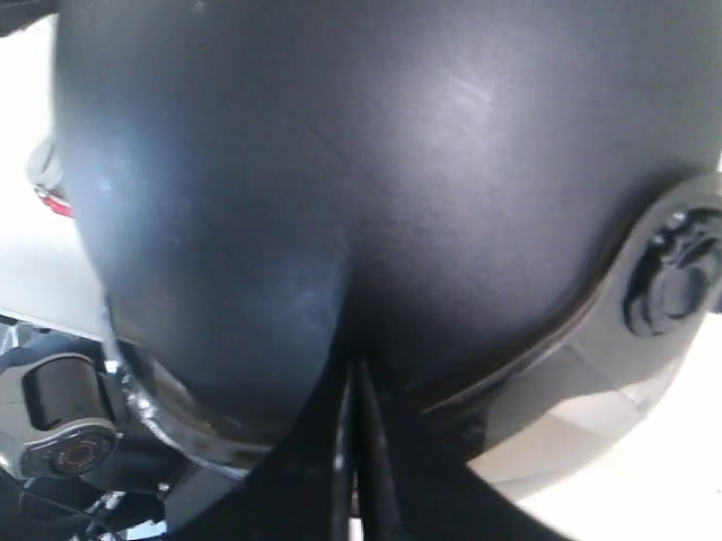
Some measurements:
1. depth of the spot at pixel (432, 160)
Estimated at 10.2 cm.
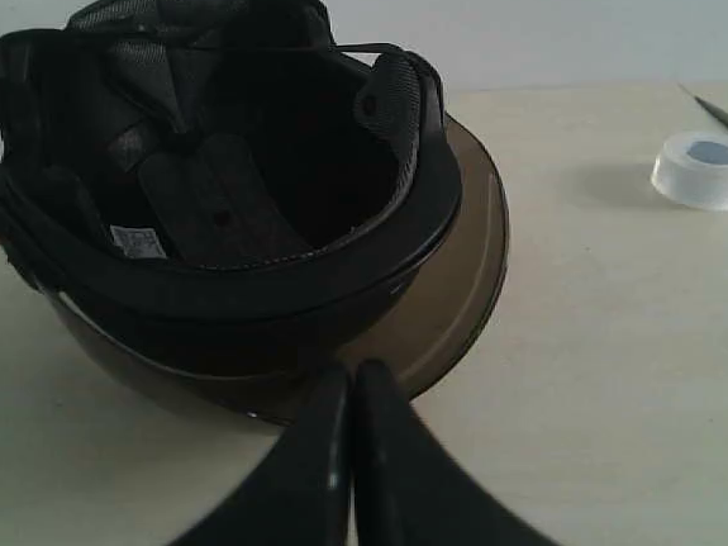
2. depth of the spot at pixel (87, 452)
Estimated at 31.1 cm.
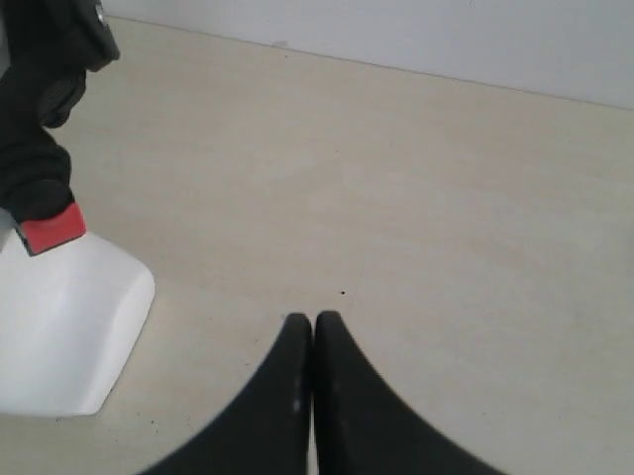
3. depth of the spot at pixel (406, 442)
Estimated at 6.6 cm.
